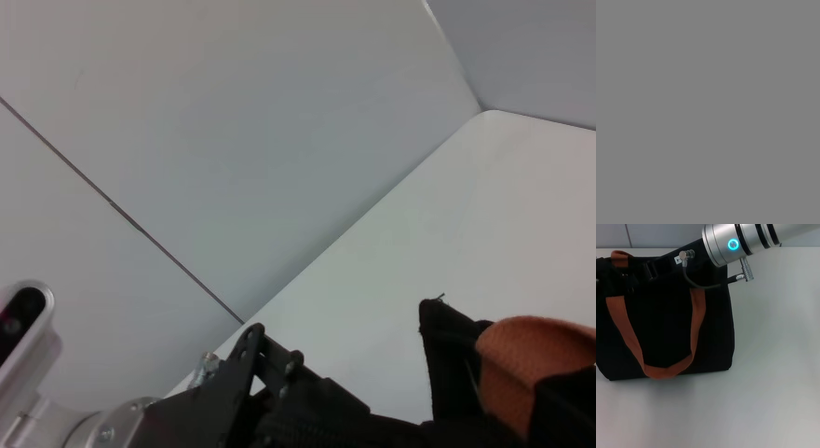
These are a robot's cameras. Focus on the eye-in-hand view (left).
more remote of the spot at (314, 220) and the spot at (319, 368) ... the spot at (314, 220)
the spot at (153, 289) or the spot at (424, 275) farther away ... the spot at (153, 289)
3D distance between the spot at (163, 158) and the spot at (314, 220) ... 20.0cm
viewer distance to the spot at (229, 71) ... 60.1cm
depth reading for the spot at (163, 158) ... 61.4cm
camera-to-spot at (555, 51) distance ... 53.8cm
